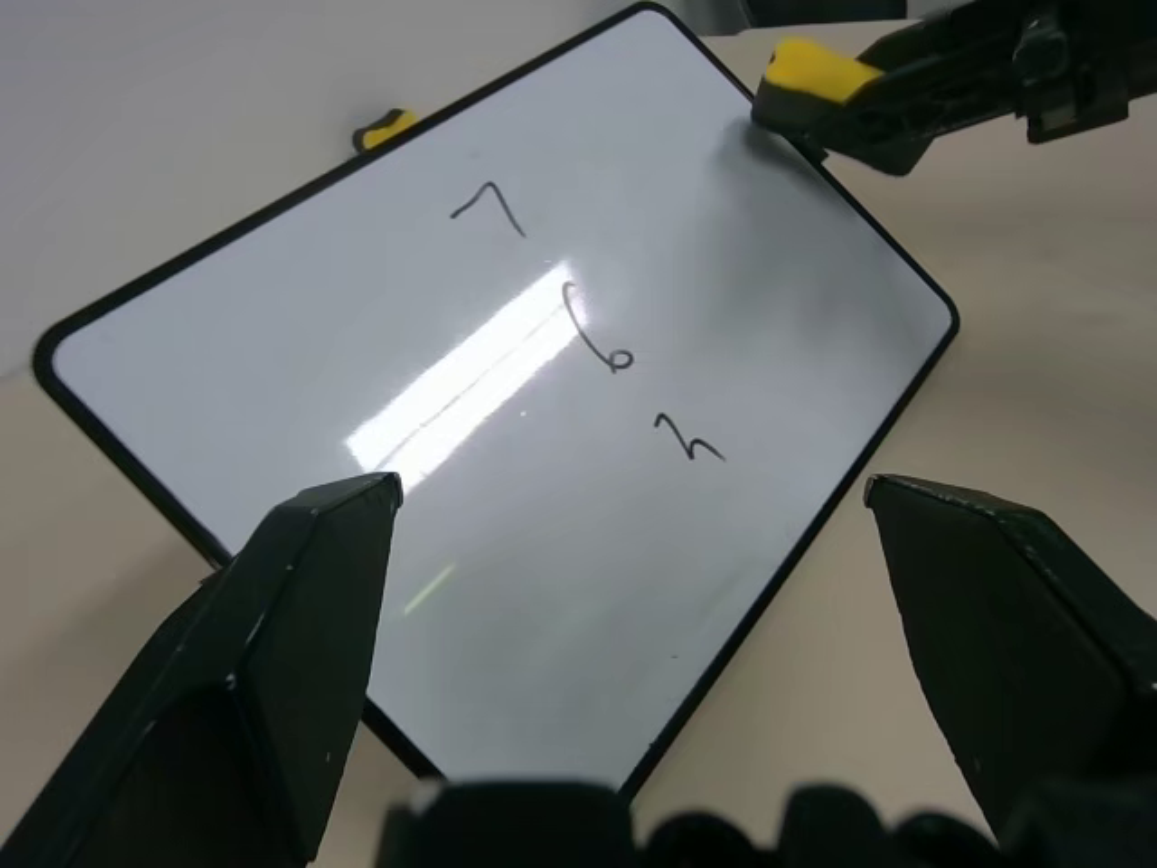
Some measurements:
How far is the yellow eraser at pixel <805, 67> from me, looking through this camera (meters)? Number only. Answer: 0.259
Actual length of the yellow eraser at pixel <805, 67>, please. Answer in meters. Number only. Answer: 0.036
How wide does the hand have to open to take the yellow eraser at pixel <805, 67> (meters)? Number only. Answer: 0.016
